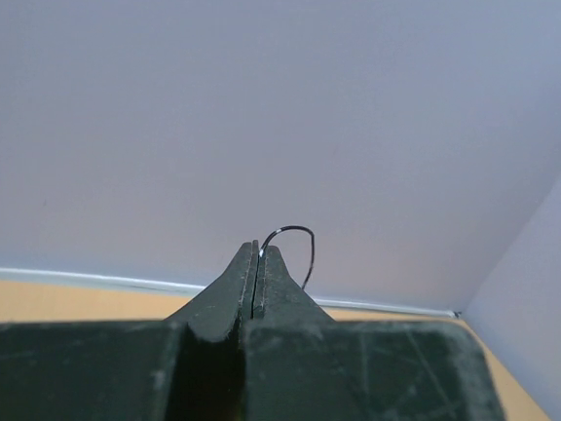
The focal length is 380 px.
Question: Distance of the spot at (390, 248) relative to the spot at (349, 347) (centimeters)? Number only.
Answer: 81.4

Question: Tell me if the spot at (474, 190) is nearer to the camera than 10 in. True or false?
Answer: false

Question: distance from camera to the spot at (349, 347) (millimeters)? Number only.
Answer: 33

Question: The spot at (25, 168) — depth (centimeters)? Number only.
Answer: 54.8

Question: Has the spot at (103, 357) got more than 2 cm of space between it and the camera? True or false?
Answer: true

